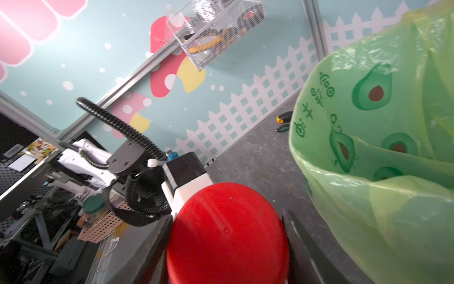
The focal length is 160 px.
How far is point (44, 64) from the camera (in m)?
0.485
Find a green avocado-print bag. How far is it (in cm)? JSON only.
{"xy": [372, 122], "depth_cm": 24.0}
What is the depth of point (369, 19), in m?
0.494
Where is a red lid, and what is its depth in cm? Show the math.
Location: (229, 246)
Opposite edges: (171, 233), (285, 233)
Size in the image = 285 − 171 = 114 px
Real size ≈ 6.0 cm
Depth = focal length × real size / size in the image = 160 × 6.0 / 114 = 8.4 cm
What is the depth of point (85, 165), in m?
0.341
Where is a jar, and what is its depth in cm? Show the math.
Location: (93, 207)
Opposite edges: (89, 196), (99, 220)
Size in the image = √((99 − 89)² + (220 − 196)²) = 26 px
Real size ≈ 11.5 cm
Depth = focal length × real size / size in the image = 160 × 11.5 / 26 = 70.8 cm
